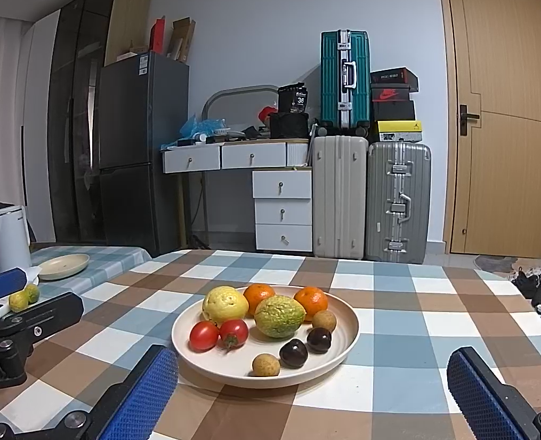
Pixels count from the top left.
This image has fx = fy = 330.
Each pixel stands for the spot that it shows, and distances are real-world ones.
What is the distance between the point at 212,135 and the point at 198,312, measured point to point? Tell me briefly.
Looks like 1.92m.

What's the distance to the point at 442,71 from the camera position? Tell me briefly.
Somewhere near 1.89m.

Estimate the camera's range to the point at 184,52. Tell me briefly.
About 2.33m from the camera.

